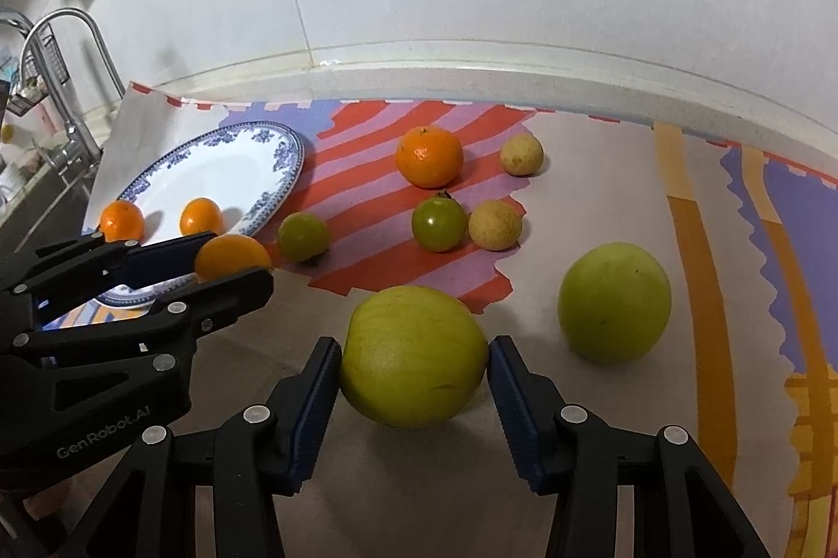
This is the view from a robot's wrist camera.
1. If an object at the centre and the blue-patterned white plate at column 246, row 166 were listed from left to right, would the blue-patterned white plate at column 246, row 166 be listed after or before the centre object?
A) after
B) before
B
2. If they were exactly equal in size, which would fill less of the frame: the big yellow-green fruit at column 416, row 347 or the pale small fruit at column 496, row 225?
A) the big yellow-green fruit
B) the pale small fruit
B
3. If the blue-patterned white plate at column 246, row 166 is the target, which direction of camera turn would correct the aim, right or left?
A) right
B) left
B
4. Cropping in from just one edge, from which edge, top or bottom, would the orange fruit at column 430, row 158 survive longer than the big yellow-green fruit at column 416, row 347?
A) bottom
B) top
A
